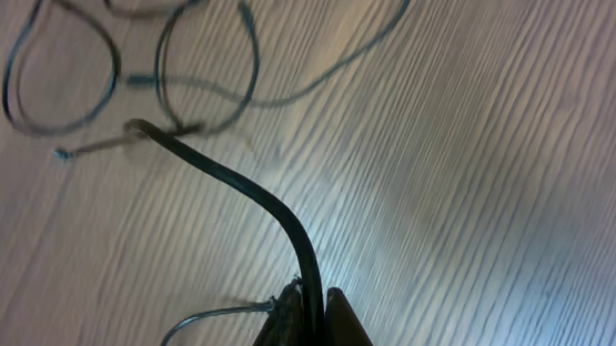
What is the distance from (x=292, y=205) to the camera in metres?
0.341

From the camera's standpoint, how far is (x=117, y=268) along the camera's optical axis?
37.2 cm

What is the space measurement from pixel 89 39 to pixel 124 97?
0.080 meters

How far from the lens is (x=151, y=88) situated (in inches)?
14.85

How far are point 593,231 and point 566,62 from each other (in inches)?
5.78

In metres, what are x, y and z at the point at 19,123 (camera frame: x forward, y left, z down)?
(0.405, 0.317, -0.054)

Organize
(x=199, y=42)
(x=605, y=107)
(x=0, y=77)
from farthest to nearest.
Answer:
1. (x=0, y=77)
2. (x=199, y=42)
3. (x=605, y=107)

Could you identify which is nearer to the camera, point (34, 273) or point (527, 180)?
point (527, 180)

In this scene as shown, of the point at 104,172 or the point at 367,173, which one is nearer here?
the point at 367,173

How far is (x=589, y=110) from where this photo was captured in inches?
11.70

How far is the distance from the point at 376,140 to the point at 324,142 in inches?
1.91

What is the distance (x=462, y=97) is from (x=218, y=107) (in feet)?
0.762

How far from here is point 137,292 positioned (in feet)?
1.200

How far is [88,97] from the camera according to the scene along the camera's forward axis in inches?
15.37

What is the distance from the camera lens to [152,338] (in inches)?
14.15

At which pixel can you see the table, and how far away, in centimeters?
(503, 141), 30.9 centimeters

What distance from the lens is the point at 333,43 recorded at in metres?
0.344

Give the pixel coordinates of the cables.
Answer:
[236,185]

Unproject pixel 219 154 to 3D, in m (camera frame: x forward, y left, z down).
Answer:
(0.358, 0.087, -0.018)
